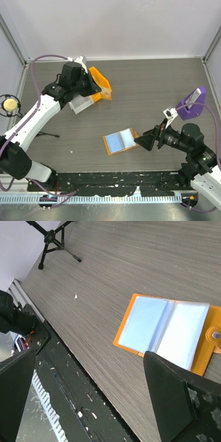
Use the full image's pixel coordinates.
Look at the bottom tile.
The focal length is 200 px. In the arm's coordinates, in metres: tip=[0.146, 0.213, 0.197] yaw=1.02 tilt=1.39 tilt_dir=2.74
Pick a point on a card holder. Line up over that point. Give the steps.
Card holder: at (171, 333)
Going straight down, the gripper lands at: (175, 389)
Error right in the picture ≈ 0.013 m (measured parallel to the ground, though from here the point appears left of the landing spot)
Error up in the picture ≈ 0.077 m
Picture right, in the arm's axes = (cos(yaw), sin(yaw)) = (cos(1.02), sin(1.02)) = (0.523, 0.852)
Picture up, in the arm's axes = (-sin(yaw), cos(yaw)) = (-0.852, 0.523)
Move = error right × picture right + error up × picture up = 0.013 × (0.523, 0.852) + 0.077 × (-0.852, 0.523) = (-0.059, 0.051) m
Target = tip + move = (0.146, 0.213) + (-0.059, 0.051) = (0.087, 0.264) m
Length of the move = √((-0.059)² + 0.051²) = 0.078 m
Lined up before the move (within 0.02 m)? 0.078 ≥ 0.02, so no
